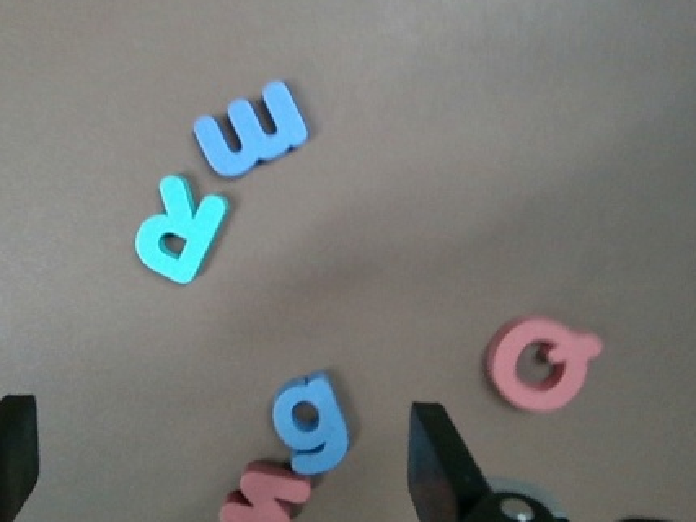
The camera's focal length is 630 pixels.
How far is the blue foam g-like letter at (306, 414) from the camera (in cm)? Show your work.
Actual size: about 3.5 cm
Opposite edges: (293, 380), (327, 470)
Apparent size = sqrt((327 - 293)^2 + (470 - 380)^2) = 96 px
Depth = focal length * actual size / apparent size = 630 * 3.5 / 96 = 23.0 cm
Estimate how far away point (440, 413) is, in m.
0.141
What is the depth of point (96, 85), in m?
0.234
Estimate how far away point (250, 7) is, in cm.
23.1
